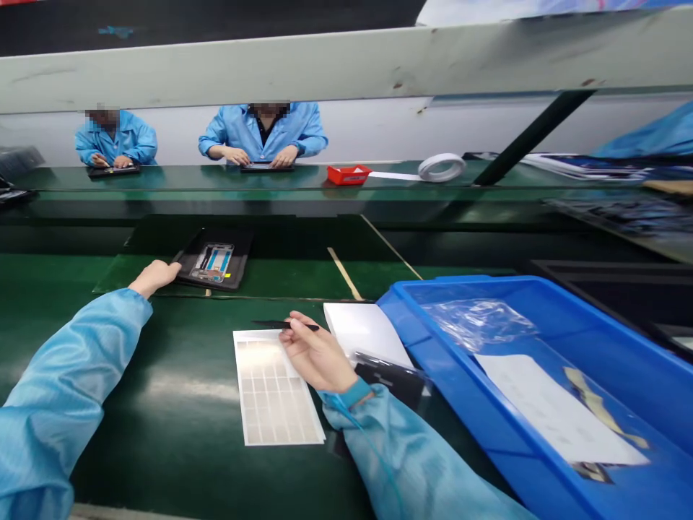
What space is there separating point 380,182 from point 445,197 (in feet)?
0.87

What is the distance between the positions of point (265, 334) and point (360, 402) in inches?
6.23

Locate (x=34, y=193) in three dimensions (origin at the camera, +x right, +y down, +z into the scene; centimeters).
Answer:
(-120.7, -38.8, 47.2)

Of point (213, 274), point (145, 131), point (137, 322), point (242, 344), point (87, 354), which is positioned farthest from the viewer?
point (145, 131)

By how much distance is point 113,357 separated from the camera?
0.650ft

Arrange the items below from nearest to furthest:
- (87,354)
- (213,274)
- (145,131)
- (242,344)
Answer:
(87,354) → (242,344) → (213,274) → (145,131)

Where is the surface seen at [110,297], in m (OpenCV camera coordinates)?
(-0.290, 0.073, 0.209)

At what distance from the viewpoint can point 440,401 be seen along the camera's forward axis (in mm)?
453

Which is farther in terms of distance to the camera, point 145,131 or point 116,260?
point 145,131

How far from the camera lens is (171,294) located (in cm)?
37.7

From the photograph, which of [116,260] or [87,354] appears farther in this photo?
[116,260]

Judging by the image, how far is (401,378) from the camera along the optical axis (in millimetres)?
425

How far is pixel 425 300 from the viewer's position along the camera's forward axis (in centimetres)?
57.4

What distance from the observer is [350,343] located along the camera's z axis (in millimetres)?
448

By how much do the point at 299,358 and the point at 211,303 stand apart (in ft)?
0.64

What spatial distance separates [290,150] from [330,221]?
598 millimetres

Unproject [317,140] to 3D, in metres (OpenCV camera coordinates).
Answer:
(-0.110, -0.744, 1.165)

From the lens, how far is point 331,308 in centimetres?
49.9

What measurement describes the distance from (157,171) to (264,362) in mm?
1414

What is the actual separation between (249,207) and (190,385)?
137.1 cm

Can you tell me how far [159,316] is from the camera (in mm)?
350

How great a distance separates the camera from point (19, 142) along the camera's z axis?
701 millimetres
